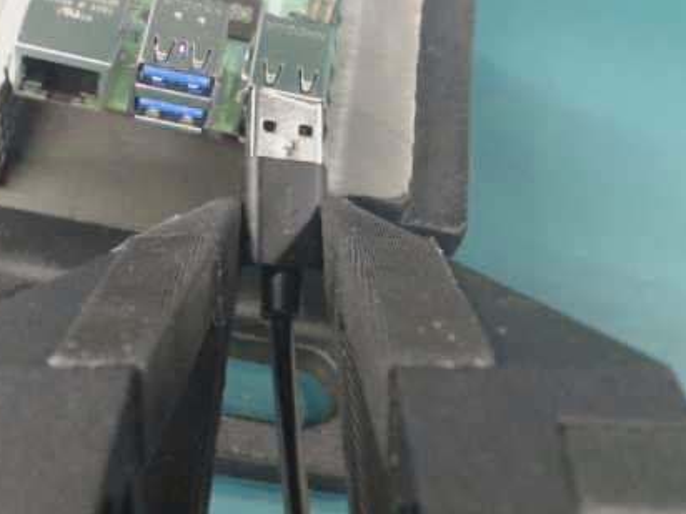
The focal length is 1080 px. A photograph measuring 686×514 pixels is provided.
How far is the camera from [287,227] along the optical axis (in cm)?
17.0

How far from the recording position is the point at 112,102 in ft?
0.591

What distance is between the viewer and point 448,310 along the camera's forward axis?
10.4 centimetres

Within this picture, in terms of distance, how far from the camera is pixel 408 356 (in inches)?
3.66

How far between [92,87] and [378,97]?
2.16 inches

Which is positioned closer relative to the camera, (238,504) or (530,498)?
(530,498)

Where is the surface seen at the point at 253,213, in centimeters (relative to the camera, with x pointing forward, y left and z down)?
(17.0, 1.4, -0.7)

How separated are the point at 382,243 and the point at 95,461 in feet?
0.190

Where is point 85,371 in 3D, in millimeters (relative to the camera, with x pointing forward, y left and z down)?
(87, 21, 9)

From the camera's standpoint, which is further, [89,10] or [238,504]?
[238,504]

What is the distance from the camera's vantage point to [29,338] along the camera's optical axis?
0.093 m

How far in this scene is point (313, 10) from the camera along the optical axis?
19.9cm

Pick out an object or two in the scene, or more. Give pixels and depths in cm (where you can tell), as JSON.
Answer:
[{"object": "thin cable", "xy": [292, 428]}, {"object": "black vise", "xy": [405, 27], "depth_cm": 21.1}, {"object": "black USB plug", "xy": [285, 185], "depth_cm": 17.2}]

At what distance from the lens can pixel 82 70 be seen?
0.575ft

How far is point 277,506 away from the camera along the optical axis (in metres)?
0.212

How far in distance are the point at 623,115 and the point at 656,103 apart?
11 mm

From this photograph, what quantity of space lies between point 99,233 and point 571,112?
132 millimetres
